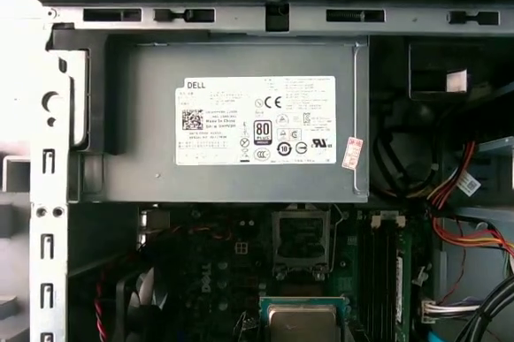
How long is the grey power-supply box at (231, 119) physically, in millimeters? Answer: I make the grey power-supply box at (231, 119) about 122 millimeters.
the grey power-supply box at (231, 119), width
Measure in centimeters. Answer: Around 8.0 centimeters, I'd say.
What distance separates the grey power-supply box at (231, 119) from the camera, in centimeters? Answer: It's roughly 17.1 centimeters from the lens.
